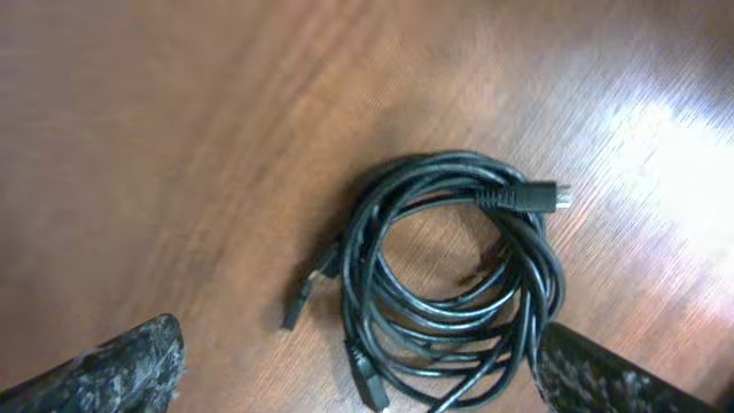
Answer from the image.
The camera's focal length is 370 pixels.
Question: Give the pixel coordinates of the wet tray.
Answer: The camera can't see the wet tray from here.

